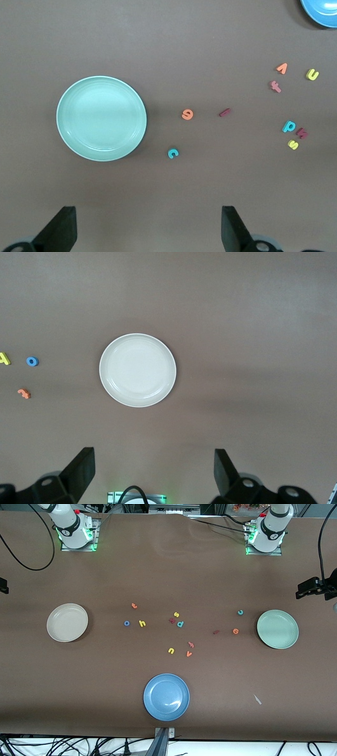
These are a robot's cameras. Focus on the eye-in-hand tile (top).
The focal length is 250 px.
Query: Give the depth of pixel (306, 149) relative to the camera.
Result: 65.5cm.
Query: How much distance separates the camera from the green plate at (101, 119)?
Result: 56.9cm.
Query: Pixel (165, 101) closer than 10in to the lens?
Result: No.
